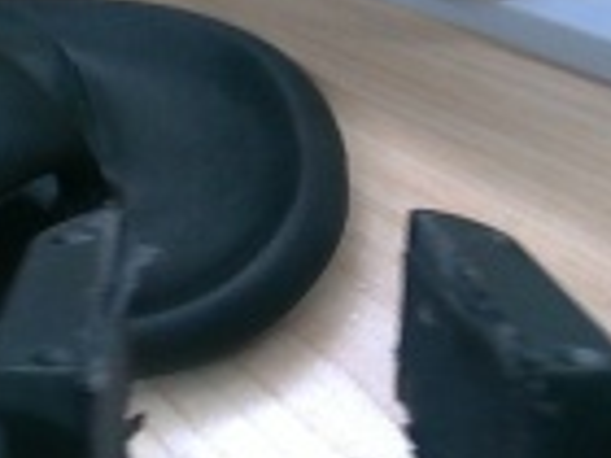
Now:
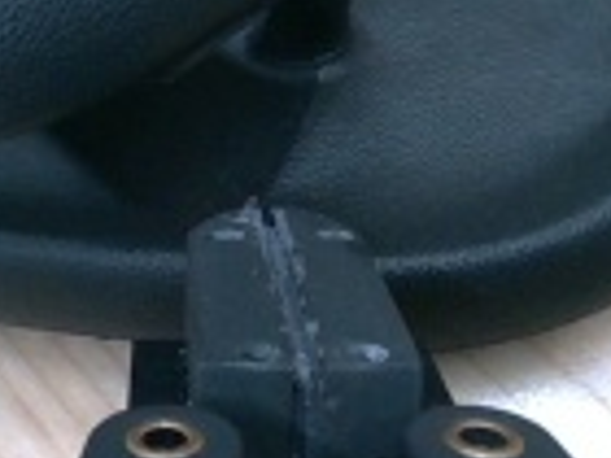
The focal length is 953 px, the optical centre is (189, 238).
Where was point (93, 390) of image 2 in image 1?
out of view
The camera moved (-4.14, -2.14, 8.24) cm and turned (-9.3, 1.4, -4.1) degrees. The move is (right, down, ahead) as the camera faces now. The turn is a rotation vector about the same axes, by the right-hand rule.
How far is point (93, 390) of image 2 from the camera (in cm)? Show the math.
Same point in image 1: out of view, so can't triangulate
Depth by eye ≈ 11.9 cm
